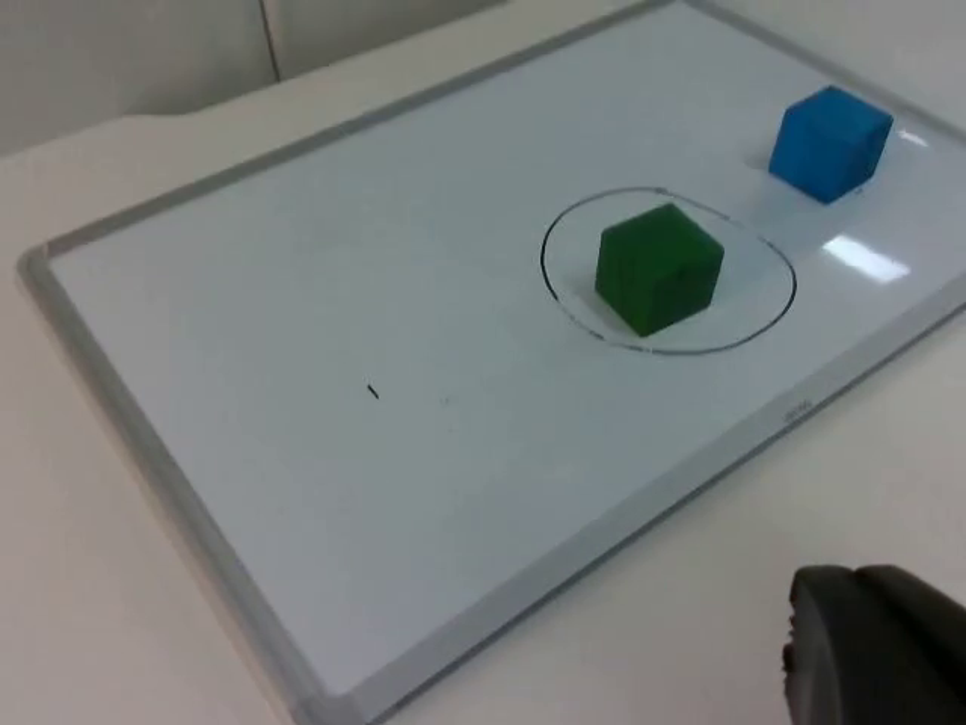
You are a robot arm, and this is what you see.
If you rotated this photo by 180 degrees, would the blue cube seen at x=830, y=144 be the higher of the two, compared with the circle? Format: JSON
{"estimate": "no"}
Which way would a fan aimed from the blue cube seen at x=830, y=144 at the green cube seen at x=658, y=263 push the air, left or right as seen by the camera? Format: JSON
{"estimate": "left"}
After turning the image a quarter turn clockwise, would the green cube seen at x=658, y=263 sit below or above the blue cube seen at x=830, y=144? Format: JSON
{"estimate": "above"}
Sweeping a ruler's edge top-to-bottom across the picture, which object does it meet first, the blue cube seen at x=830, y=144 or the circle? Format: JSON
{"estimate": "the blue cube"}
